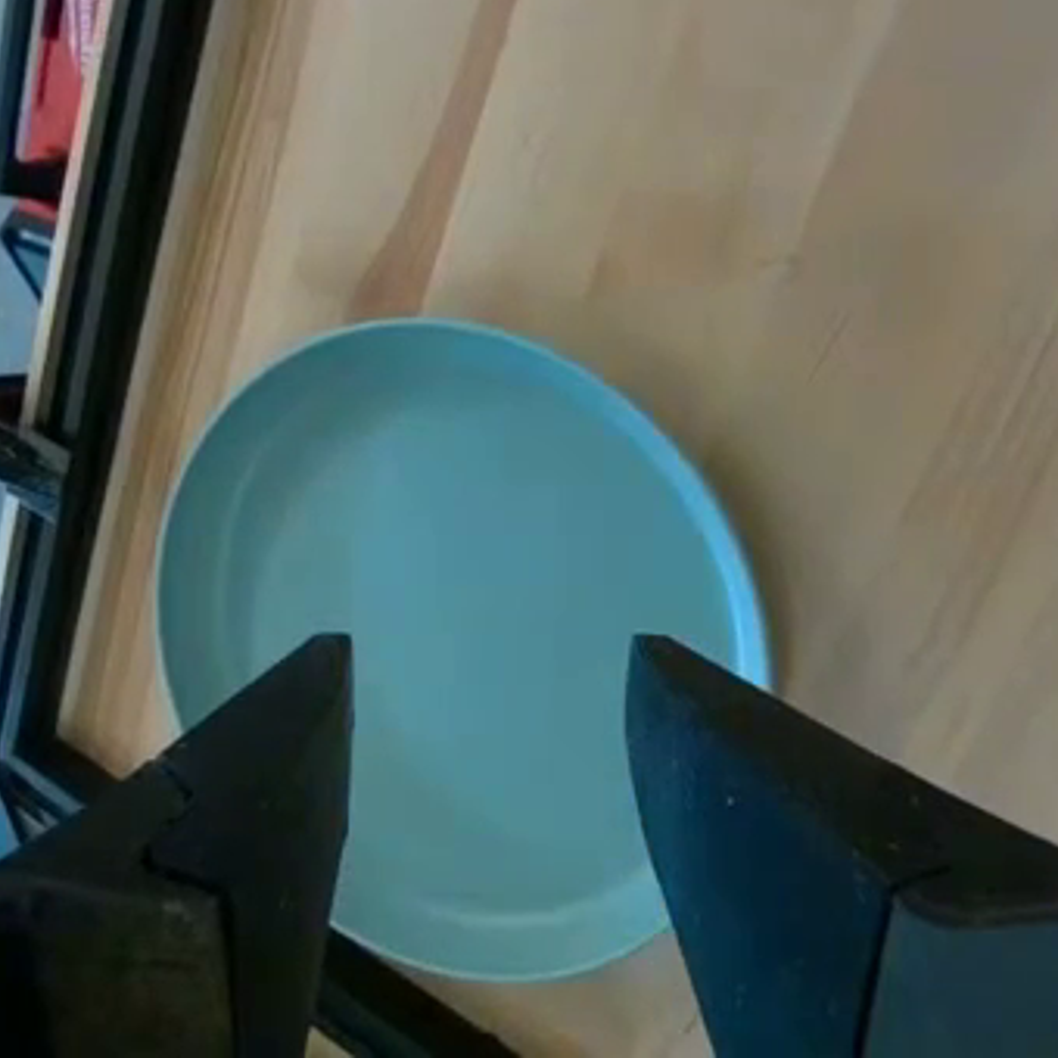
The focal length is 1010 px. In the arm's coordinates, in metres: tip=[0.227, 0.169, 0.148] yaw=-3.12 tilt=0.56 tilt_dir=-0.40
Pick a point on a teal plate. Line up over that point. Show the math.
Teal plate: at (455, 561)
Going straight down, the gripper lands at: (779, 512)
Offset right in the picture ≈ -0.087 m
Offset up in the picture ≈ -0.020 m
Picture right, in the arm's axes = (cos(yaw), sin(yaw)) = (cos(-3.12), sin(-3.12)) = (-1.000, -0.022)
Picture up, in the arm's axes = (-sin(yaw), cos(yaw)) = (0.022, -1.000)
Move = offset right × picture right + offset up × picture up = -0.087 × (-1.000, -0.022) + (-0.020) × (0.022, -1.000) = (0.087, 0.022) m
Goal = tip + move = (0.227, 0.169) + (0.087, 0.022) = (0.314, 0.191) m
Distance to move = √(0.087² + 0.022²) = 0.090 m
Lined up already (within 0.02 m)? 0.090 ≥ 0.02, so no
